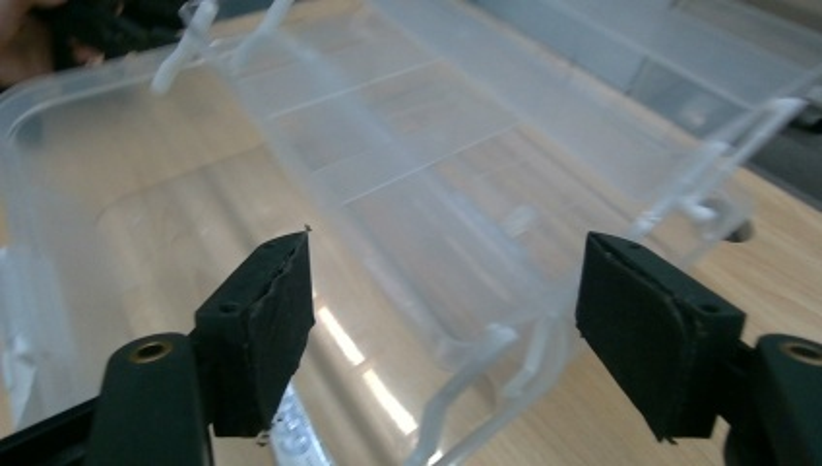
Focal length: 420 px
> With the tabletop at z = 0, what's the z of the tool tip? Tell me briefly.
To bring its tips level with the tabletop, the hand must descend 6.8 inches.
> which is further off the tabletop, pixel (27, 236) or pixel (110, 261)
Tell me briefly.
The one that's higher is pixel (27, 236).
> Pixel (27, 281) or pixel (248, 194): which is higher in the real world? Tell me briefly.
Of pixel (27, 281) and pixel (248, 194), pixel (27, 281) is higher.
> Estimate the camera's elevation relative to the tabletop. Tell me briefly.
The lens's height over the tabletop is 10.5 inches.
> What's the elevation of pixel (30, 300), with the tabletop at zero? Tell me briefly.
Relative to the tabletop, the height of pixel (30, 300) is 3.8 inches.
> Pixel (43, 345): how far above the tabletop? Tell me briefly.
Relative to the tabletop, the height of pixel (43, 345) is 3.7 inches.
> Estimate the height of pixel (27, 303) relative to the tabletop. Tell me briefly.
Measured up from the tabletop, pixel (27, 303) is at 3.9 inches.
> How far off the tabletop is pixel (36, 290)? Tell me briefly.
Pixel (36, 290) is 3.7 inches above the tabletop.
